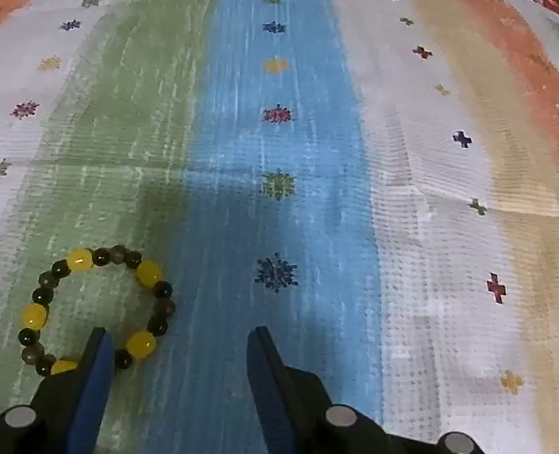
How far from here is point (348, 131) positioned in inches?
10.94

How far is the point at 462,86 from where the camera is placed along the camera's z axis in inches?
13.05

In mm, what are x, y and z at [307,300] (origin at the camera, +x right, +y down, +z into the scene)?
(15, 38, 211)

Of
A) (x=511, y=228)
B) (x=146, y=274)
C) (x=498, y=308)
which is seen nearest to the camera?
(x=146, y=274)

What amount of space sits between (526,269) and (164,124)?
0.268 metres

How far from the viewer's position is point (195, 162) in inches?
9.88

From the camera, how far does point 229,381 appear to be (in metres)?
0.184

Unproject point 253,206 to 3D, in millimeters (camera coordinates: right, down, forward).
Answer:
(-15, -12, 239)

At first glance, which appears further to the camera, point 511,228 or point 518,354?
point 511,228

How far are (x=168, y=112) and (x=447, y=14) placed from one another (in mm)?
362

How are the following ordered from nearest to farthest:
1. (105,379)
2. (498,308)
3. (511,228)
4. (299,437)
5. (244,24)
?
1. (299,437)
2. (105,379)
3. (498,308)
4. (511,228)
5. (244,24)

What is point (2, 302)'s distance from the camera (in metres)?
0.183

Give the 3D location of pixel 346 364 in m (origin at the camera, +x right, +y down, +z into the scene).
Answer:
(0.036, 0.067, 0.195)

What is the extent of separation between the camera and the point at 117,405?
16.9 centimetres

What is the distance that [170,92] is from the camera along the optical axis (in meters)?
0.283

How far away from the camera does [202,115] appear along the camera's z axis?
273 millimetres

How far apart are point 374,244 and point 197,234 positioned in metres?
0.102

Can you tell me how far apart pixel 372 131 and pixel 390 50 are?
12.0cm

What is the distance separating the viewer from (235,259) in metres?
0.219

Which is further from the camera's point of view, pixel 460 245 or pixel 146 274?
pixel 460 245

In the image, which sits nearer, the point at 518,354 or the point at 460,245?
the point at 518,354

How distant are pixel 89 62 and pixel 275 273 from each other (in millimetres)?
236

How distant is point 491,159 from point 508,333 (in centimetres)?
13.6
